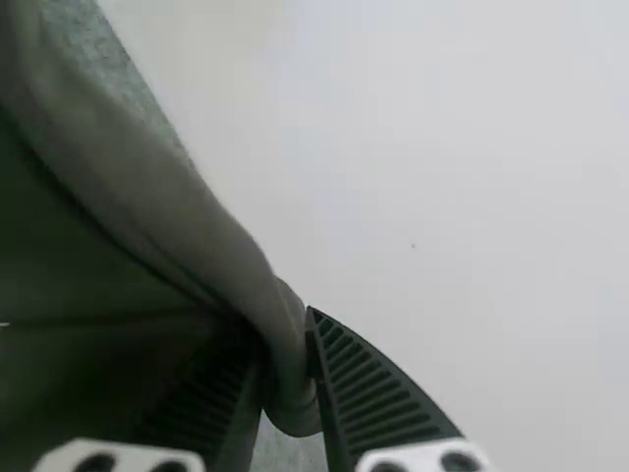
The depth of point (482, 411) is 32.3 centimeters.
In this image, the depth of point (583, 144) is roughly 29.4 centimeters.
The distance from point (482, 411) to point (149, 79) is 34.6 centimeters.
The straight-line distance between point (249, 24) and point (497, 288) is 25.8 centimeters.
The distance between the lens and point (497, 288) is 31.1 centimeters.
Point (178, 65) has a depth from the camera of 32.9 centimeters.
